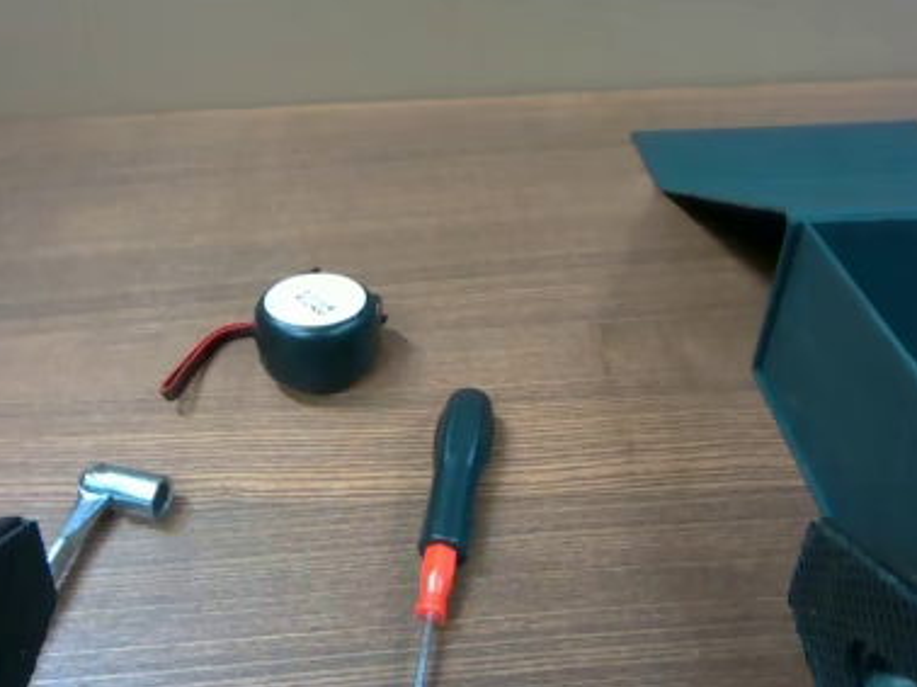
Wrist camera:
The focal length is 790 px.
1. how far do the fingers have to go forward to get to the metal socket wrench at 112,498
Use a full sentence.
In the gripper's forward direction, the gap from the tips to the metal socket wrench at 112,498 measures 15.8 cm.
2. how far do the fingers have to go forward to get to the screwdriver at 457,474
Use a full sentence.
In the gripper's forward direction, the gap from the tips to the screwdriver at 457,474 measures 15.9 cm.
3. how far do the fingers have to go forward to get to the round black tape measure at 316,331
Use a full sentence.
In the gripper's forward direction, the gap from the tips to the round black tape measure at 316,331 measures 21.4 cm.
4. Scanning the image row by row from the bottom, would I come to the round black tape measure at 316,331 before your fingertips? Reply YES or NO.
NO.
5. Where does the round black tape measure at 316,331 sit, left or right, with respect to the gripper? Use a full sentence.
Compared with the jaws, the round black tape measure at 316,331 is off to the left.
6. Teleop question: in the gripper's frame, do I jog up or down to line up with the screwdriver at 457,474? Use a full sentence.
For pointing at the screwdriver at 457,474, the required vertical shift in the end effector's frame is down.
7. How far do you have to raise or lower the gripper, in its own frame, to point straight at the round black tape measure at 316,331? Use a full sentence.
The up/down offset of the round black tape measure at 316,331 from the tool axis, in the gripper's frame, is 9.3 cm down.
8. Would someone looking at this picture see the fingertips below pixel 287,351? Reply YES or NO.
YES.
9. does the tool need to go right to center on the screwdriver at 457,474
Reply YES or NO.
YES.
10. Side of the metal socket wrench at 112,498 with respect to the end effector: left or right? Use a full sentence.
Relative to the end effector, the metal socket wrench at 112,498 falls on the left.
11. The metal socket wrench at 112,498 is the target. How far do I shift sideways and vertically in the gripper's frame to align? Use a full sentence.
The in-plane displacement from the gripper axis to the metal socket wrench at 112,498 amounts to 11.9 cm left and 13.3 cm down.
